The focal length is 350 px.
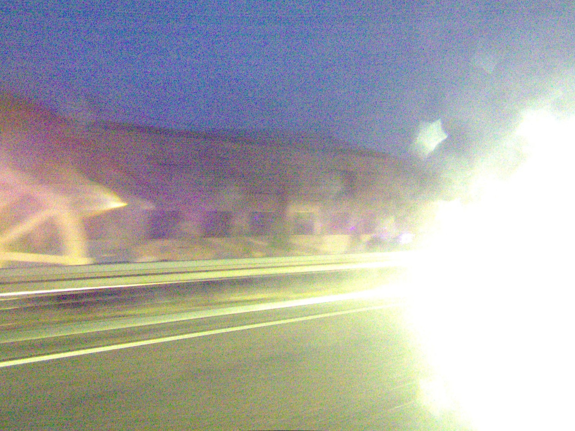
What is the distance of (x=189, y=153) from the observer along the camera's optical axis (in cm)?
3420

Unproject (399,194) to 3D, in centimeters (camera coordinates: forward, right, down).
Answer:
(4772, 1506, -273)

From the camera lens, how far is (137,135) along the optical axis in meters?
31.9

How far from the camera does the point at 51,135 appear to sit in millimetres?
28966

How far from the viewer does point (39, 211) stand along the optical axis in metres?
28.8

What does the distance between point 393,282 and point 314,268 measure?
256cm

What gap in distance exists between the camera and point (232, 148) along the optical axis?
1421 inches

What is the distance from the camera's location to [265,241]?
38.4 metres

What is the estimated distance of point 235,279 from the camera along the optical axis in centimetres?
609

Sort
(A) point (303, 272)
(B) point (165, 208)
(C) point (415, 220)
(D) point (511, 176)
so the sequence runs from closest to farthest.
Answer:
(A) point (303, 272), (B) point (165, 208), (C) point (415, 220), (D) point (511, 176)

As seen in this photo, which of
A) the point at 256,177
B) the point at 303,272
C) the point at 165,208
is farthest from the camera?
the point at 256,177

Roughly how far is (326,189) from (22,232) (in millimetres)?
29502

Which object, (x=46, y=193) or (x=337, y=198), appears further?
(x=337, y=198)

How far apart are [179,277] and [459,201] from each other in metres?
54.8

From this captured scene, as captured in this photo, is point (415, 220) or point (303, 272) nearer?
point (303, 272)

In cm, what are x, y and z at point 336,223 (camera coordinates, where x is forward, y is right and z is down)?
(4294, 595, 100)

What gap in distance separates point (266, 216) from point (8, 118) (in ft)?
77.1

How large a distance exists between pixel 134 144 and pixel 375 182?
28.2m

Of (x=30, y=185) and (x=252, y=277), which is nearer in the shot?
(x=252, y=277)

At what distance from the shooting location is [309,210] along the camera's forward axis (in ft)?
134

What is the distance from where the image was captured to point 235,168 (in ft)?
119

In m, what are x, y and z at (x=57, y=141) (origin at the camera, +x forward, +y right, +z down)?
(29.18, -18.99, -5.87)

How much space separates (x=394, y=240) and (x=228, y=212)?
2044 cm
